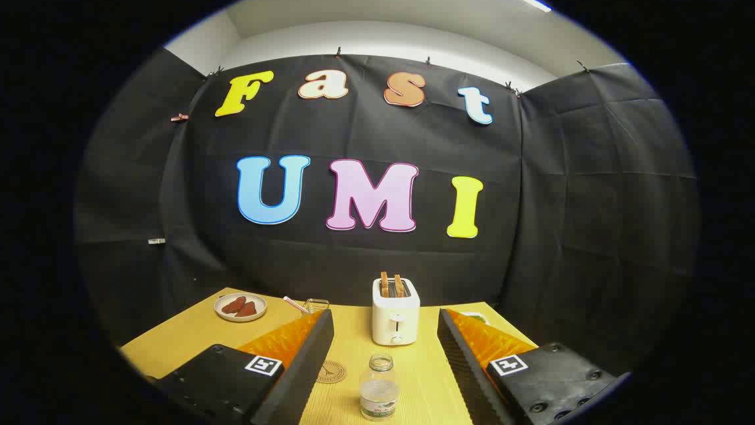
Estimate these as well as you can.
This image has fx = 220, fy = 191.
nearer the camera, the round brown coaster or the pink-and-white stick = The round brown coaster.
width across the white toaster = 12.0 cm.
